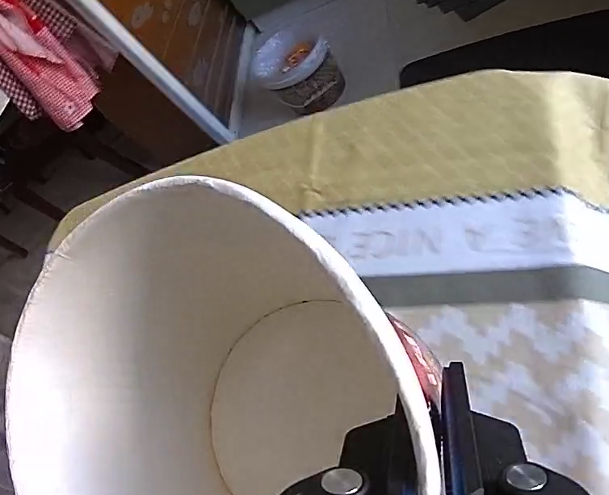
> Point (x=10, y=103) is it farther from camera than point (x=127, y=436)? Reply YES or NO.
YES
> Give me the depth of point (x=516, y=121).
The camera is 31.8 centimetres from point (x=516, y=121).
> Farther one, point (x=552, y=178) or point (x=227, y=25)?
Point (x=227, y=25), I'd say.
> Of point (x=69, y=312) and point (x=266, y=475), which one is farther from the camera?
Point (x=266, y=475) is further away.
> In three-dimensional space, how far apart are point (x=266, y=475) and point (x=227, y=25)?
approx 181.4 centimetres
